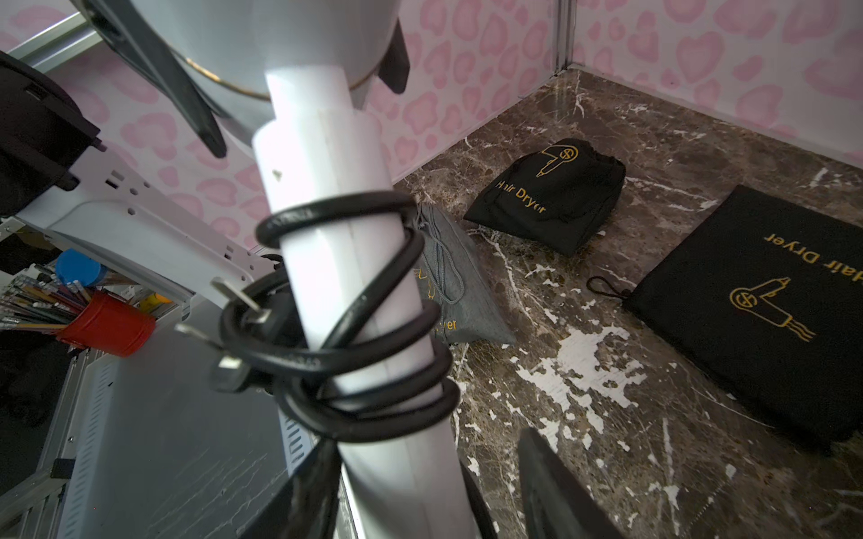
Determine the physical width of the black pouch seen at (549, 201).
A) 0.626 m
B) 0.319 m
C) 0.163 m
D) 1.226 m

C) 0.163 m

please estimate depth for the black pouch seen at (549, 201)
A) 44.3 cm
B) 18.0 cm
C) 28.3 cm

A) 44.3 cm

